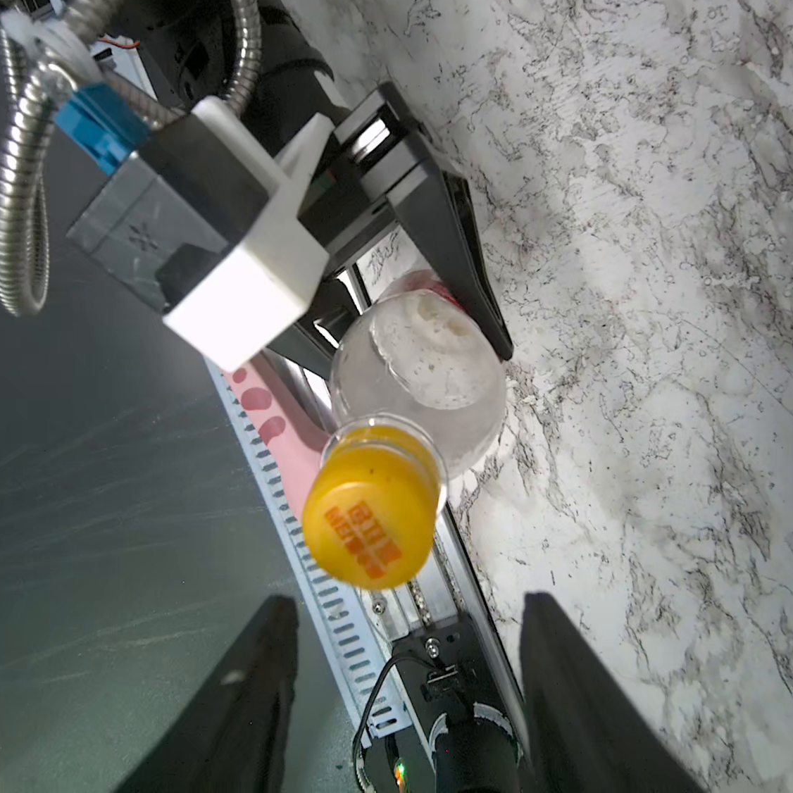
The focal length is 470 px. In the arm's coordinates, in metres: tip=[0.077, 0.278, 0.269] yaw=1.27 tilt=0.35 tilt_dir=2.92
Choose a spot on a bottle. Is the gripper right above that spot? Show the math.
Bottle: pixel (416, 375)
Where the gripper would land: (427, 391)
Offset right in the image ≈ -0.003 m
Offset up in the image ≈ 0.039 m
Image right, in the arm's axes = (cos(yaw), sin(yaw)) = (cos(1.27), sin(1.27)) = (0.296, 0.955)
Image up, in the arm's axes = (-sin(yaw), cos(yaw)) = (-0.955, 0.296)
Move = offset right × image right + offset up × image up = -0.003 × (0.296, 0.955) + 0.039 × (-0.955, 0.296) = (-0.038, 0.009) m
Goal = tip + move = (0.077, 0.278) + (-0.038, 0.009) = (0.039, 0.287) m
Length of the move = √((-0.038)² + 0.009²) = 0.039 m
Lined up (within 0.02 m)? 0.039 ≥ 0.02, so no
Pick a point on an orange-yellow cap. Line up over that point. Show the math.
Orange-yellow cap: pixel (370, 515)
Where the gripper would land: (427, 391)
Offset right in the image ≈ -0.010 m
Offset up in the image ≈ 0.021 m (measured parallel to the ground, though from here the point appears below the landing spot)
Image right, in the arm's axes = (cos(yaw), sin(yaw)) = (cos(1.27), sin(1.27)) = (0.296, 0.955)
Image up, in the arm's axes = (-sin(yaw), cos(yaw)) = (-0.955, 0.296)
Move = offset right × image right + offset up × image up = -0.010 × (0.296, 0.955) + 0.021 × (-0.955, 0.296) = (-0.023, -0.003) m
Goal = tip + move = (0.077, 0.278) + (-0.023, -0.003) = (0.054, 0.275) m
Length of the move = √((-0.023)² + (-0.003)²) = 0.023 m
Lined up to begin with (within 0.02 m)? 0.023 ≥ 0.02, so no
